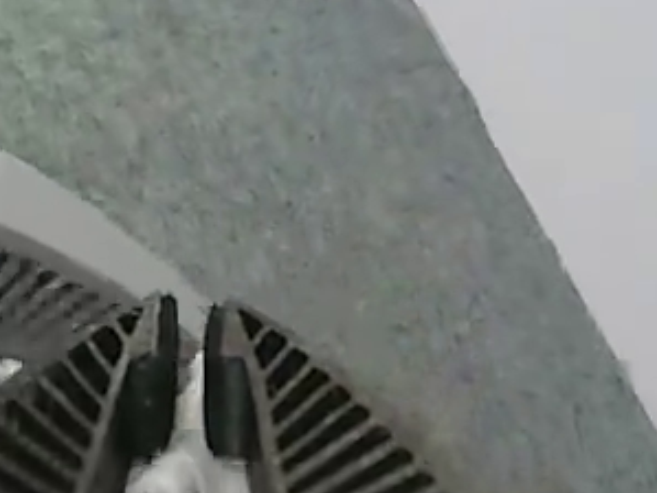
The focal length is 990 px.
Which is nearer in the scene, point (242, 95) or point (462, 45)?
point (242, 95)

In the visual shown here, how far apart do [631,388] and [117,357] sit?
0.49 metres

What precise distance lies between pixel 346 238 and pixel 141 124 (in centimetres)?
11.8

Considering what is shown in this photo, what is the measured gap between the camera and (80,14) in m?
0.47

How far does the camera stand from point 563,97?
1.891 ft

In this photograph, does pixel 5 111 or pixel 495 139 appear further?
pixel 495 139

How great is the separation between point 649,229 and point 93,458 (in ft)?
1.63

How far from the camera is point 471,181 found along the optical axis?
573 millimetres

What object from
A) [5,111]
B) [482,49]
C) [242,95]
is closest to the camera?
[5,111]

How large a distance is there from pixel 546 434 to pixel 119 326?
0.42 metres

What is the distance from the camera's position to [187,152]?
471 mm

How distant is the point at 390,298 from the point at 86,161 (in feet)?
0.54

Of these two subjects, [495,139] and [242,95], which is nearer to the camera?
[242,95]

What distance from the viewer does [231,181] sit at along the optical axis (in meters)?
0.48

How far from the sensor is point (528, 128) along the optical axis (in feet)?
1.96

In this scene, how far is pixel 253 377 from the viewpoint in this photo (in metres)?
0.12

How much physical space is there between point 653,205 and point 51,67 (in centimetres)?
32.6

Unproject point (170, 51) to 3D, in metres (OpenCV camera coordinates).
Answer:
(-0.080, -0.099, 0.494)

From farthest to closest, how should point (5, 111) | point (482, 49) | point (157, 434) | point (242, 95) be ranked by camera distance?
point (482, 49) → point (242, 95) → point (5, 111) → point (157, 434)

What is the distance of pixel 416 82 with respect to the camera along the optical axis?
23.11 inches

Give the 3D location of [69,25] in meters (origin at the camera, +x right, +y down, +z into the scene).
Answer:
(-0.126, -0.107, 0.467)

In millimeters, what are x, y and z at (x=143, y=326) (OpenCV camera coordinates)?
(-23, 10, 124)

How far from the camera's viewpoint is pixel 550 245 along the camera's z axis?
58.4cm
